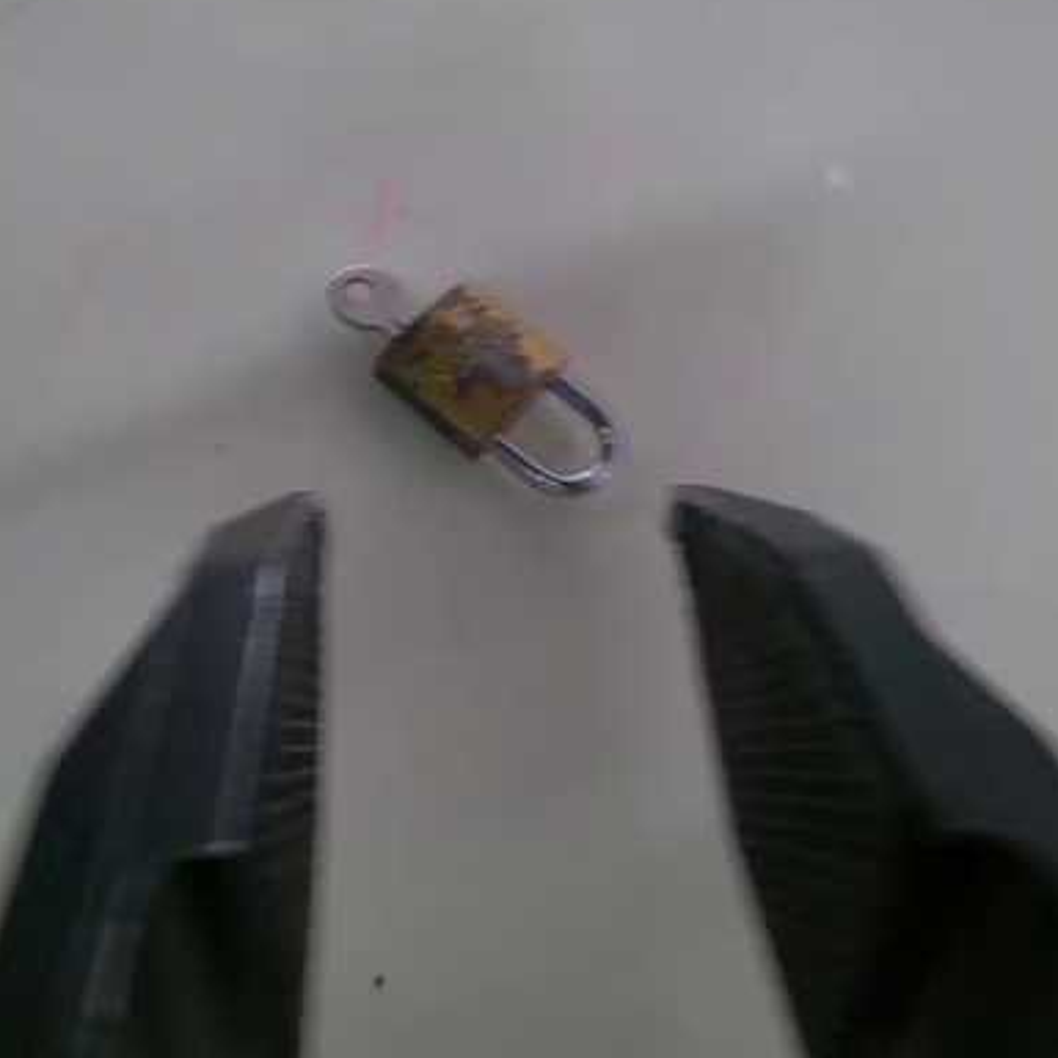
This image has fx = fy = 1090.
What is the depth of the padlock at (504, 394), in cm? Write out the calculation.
Actual span ≈ 5.5 cm
Endpoints: (348, 271), (607, 476)
Apparent span = sqrt((607 - 348)^2 + (476 - 271)^2) = 330 px
Depth = focal length * actual span / apparent span = 1090 * 5.5 / 330 = 18.2 cm
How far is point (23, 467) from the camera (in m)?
0.160
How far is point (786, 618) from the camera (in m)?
0.076
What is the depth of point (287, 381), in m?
0.171
